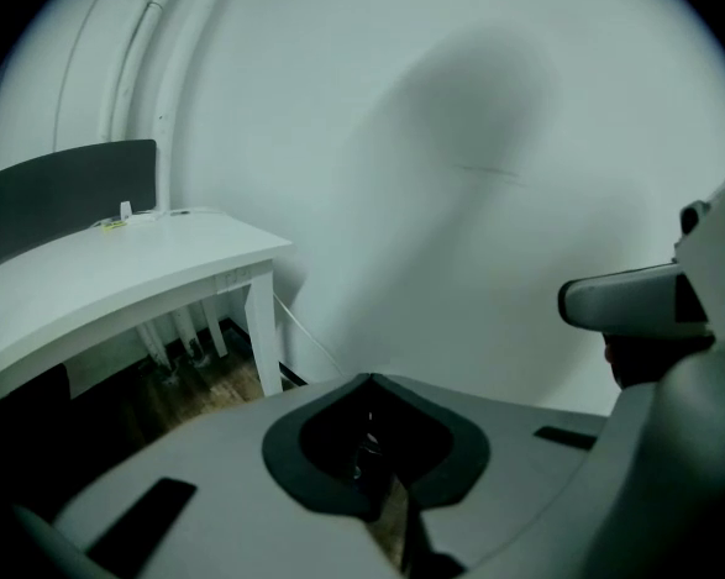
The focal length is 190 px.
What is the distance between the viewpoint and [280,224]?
0.54m

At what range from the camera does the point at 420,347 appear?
0.45 m

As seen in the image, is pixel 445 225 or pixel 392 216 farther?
pixel 392 216

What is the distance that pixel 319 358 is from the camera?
68.1 centimetres

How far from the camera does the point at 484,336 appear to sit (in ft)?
1.17

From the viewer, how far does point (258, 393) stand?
776mm

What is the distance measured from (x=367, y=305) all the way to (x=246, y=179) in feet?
2.02

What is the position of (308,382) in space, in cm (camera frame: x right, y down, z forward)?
(-25.3, 42.8, 79.9)

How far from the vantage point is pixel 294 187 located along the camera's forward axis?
0.47 meters

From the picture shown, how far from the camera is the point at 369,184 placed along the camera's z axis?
0.37 meters

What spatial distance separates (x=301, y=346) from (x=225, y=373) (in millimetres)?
520

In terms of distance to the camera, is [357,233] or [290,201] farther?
[290,201]

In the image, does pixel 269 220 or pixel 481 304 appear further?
pixel 269 220

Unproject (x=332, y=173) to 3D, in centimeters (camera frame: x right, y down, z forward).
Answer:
(-7.2, -27.6, 39.9)

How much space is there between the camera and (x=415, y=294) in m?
0.41

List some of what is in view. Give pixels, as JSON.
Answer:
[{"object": "table", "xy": [98, 266]}]

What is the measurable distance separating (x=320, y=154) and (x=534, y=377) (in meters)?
0.74

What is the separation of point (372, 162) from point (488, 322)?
41.9 centimetres
